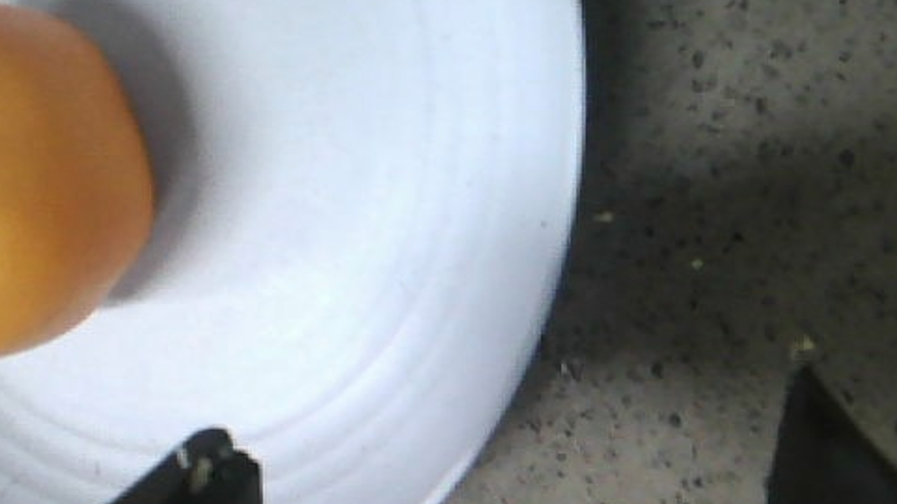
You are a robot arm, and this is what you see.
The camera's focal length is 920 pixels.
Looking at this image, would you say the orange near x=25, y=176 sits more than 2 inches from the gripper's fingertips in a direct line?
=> yes
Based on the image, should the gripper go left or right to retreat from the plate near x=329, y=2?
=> right
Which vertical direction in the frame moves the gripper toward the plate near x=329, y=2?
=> up
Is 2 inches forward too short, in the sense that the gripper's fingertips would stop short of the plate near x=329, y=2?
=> yes
